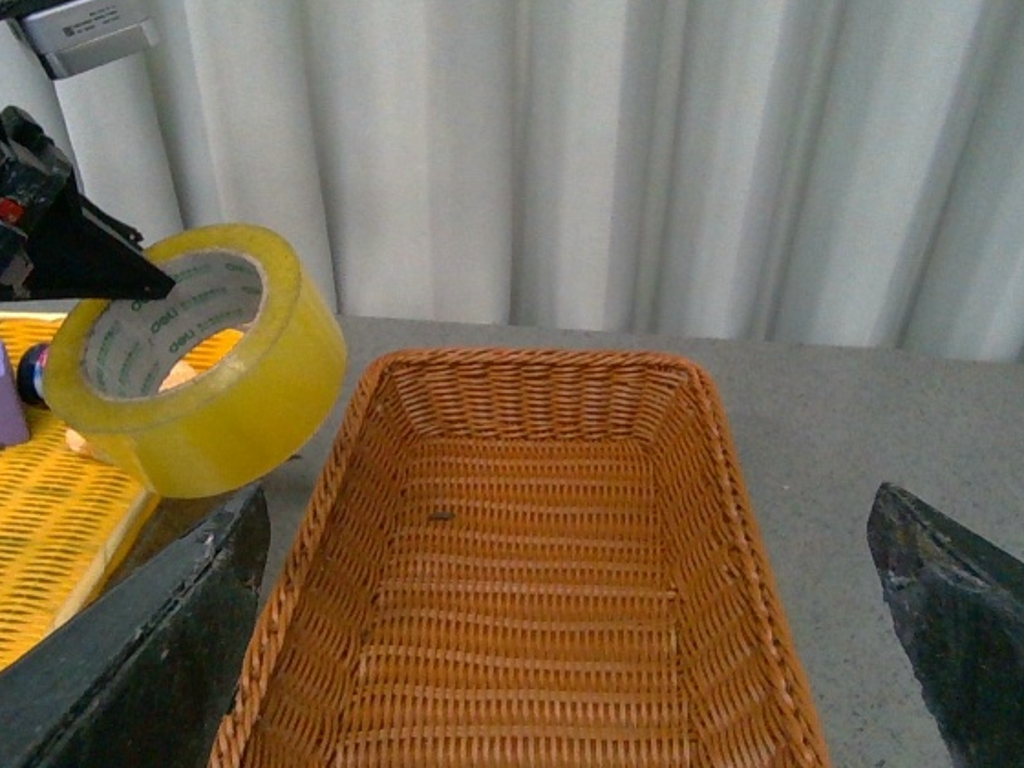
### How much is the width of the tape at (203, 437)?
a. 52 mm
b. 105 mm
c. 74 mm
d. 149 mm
b

